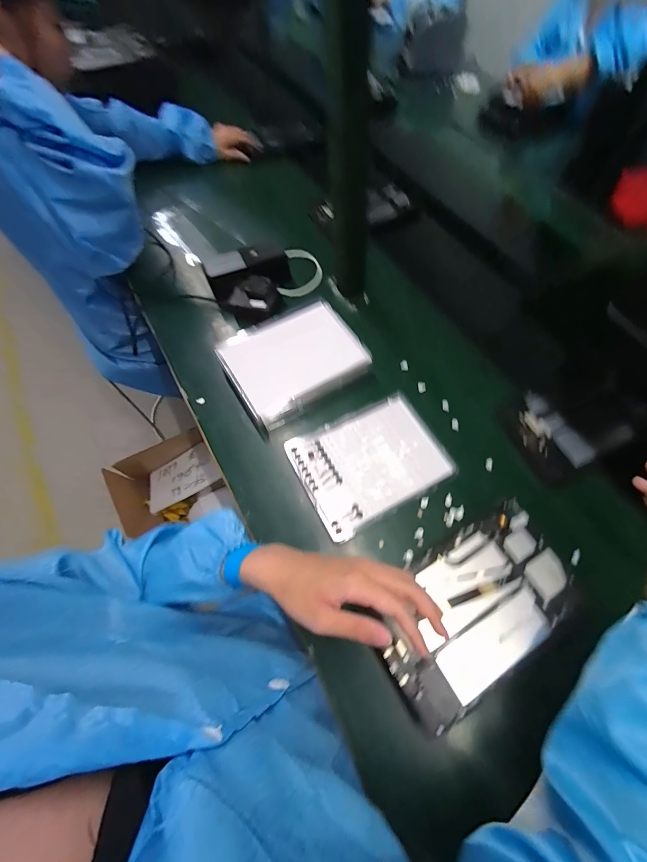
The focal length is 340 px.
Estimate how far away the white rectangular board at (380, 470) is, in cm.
52.4
